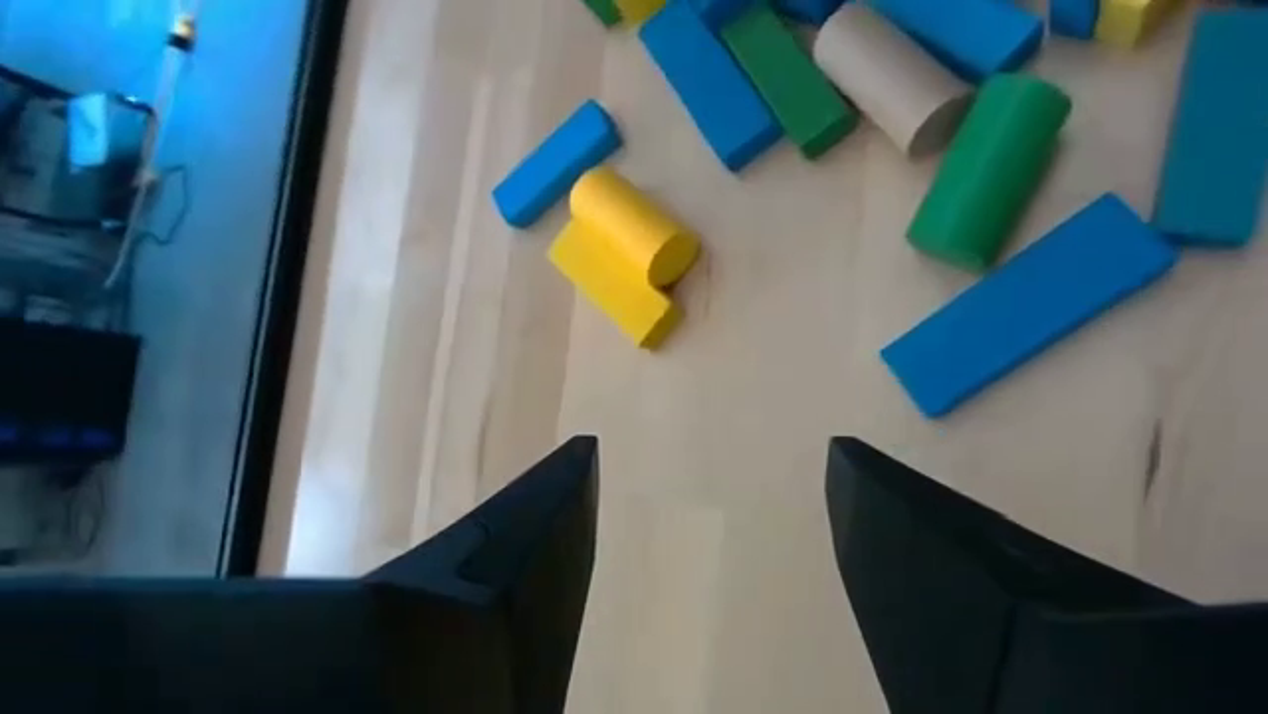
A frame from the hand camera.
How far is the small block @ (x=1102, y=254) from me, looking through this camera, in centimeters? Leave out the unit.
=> 20.8
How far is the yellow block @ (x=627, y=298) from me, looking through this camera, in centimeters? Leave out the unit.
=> 29.3
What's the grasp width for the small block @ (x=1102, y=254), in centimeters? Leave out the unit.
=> 3.0
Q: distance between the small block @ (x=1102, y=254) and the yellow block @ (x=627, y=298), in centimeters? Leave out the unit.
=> 17.9
